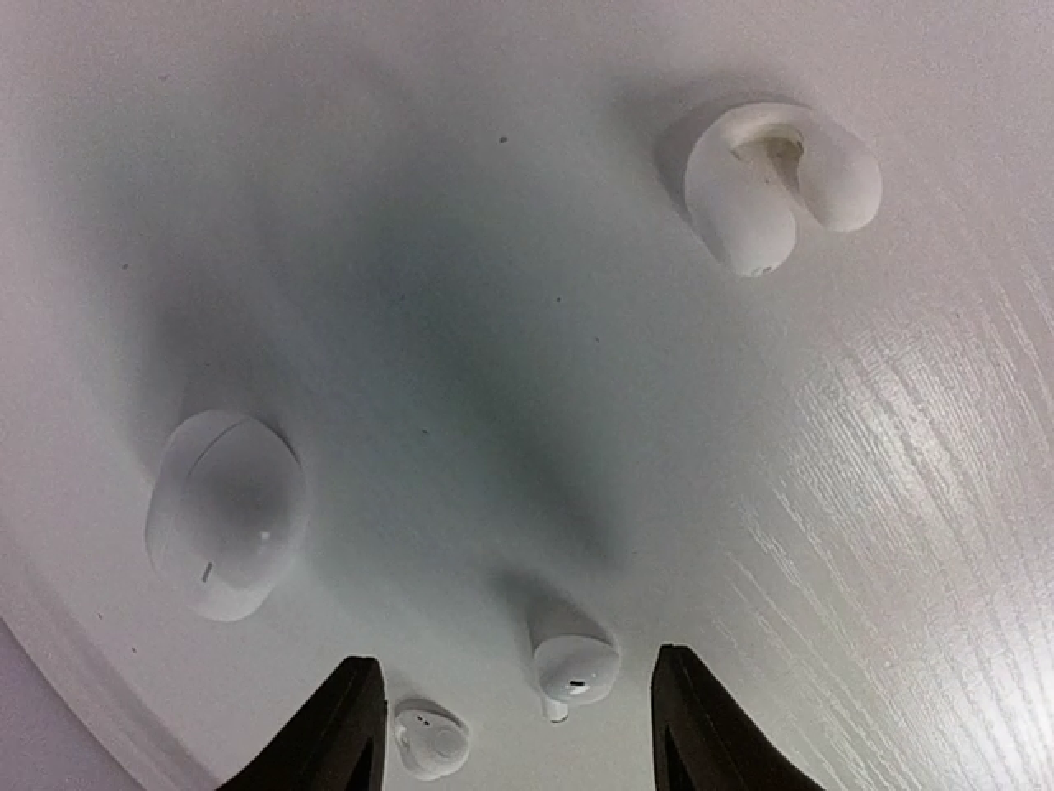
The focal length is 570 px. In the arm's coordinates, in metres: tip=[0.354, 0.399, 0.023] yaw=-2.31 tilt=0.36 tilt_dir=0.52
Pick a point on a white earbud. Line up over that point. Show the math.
White earbud: at (575, 664)
Going straight down, the gripper lands at: (548, 609)
Offset right in the image ≈ 0.007 m
Offset up in the image ≈ -0.012 m
Image right, in the arm's axes = (cos(yaw), sin(yaw)) = (cos(-2.31), sin(-2.31)) = (-0.674, -0.739)
Image up, in the arm's axes = (-sin(yaw), cos(yaw)) = (0.739, -0.674)
Move = offset right × image right + offset up × image up = 0.007 × (-0.674, -0.739) + (-0.012) × (0.739, -0.674) = (-0.014, 0.003) m
Goal = tip + move = (0.354, 0.399) + (-0.014, 0.003) = (0.340, 0.402) m
Length of the move = √((-0.014)² + 0.003²) = 0.014 m
Lined up to begin with (within 0.02 m)? 0.014 < 0.02, so yes
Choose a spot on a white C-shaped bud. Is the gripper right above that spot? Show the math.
White C-shaped bud: at (778, 185)
Going straight down, the gripper lands at: (548, 609)
Offset right in the image ≈ 0.034 m
Offset up in the image ≈ 0.085 m
Image right, in the arm's axes = (cos(yaw), sin(yaw)) = (cos(-2.31), sin(-2.31)) = (-0.674, -0.739)
Image up, in the arm's axes = (-sin(yaw), cos(yaw)) = (0.739, -0.674)
Move = offset right × image right + offset up × image up = 0.034 × (-0.674, -0.739) + 0.085 × (0.739, -0.674) = (0.040, -0.082) m
Goal = tip + move = (0.354, 0.399) + (0.040, -0.082) = (0.394, 0.317) m
Length of the move = √(0.040² + (-0.082)²) = 0.091 m
Lined up (within 0.02 m)? 0.091 ≥ 0.02, so no
